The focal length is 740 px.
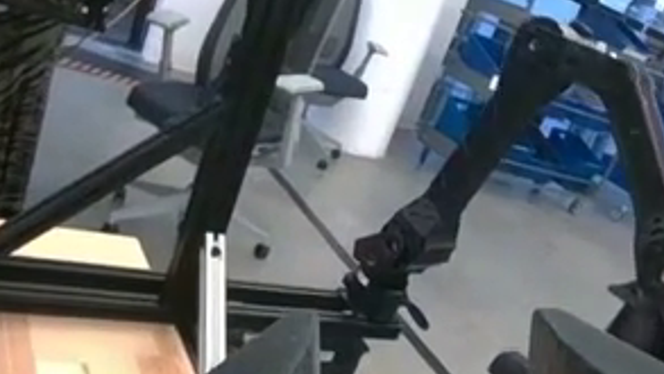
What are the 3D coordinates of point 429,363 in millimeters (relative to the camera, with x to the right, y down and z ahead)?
(360, 651, 2662)

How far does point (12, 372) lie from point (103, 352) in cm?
8.4

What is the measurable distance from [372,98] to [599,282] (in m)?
1.765

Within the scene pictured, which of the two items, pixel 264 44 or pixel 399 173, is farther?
pixel 399 173

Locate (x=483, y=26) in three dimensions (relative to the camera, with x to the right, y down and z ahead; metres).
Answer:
(0.998, -1.050, 4.819)

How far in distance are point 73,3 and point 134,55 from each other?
2.087 meters

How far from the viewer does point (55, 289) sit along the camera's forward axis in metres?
0.697

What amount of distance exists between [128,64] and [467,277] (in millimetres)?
2078

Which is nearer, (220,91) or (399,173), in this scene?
(220,91)

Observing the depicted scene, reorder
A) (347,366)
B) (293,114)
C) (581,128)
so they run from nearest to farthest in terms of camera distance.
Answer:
(347,366) → (293,114) → (581,128)

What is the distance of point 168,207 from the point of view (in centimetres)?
301.1

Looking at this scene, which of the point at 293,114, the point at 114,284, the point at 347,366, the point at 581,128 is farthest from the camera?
the point at 581,128

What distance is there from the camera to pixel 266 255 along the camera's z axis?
2.995 m

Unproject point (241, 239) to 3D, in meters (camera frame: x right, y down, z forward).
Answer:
(-0.371, 0.218, 3.052)

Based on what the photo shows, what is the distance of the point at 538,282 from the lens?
389.6 cm

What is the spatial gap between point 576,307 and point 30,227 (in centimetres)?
349.4

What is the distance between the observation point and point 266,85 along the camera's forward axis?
26.33 inches

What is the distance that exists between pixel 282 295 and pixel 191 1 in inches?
144.56

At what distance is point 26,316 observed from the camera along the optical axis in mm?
670

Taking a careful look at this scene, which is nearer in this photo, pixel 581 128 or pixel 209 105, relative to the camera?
pixel 209 105

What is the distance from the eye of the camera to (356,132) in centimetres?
463.8

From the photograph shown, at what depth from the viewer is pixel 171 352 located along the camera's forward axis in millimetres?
694

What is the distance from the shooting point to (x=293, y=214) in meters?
3.527
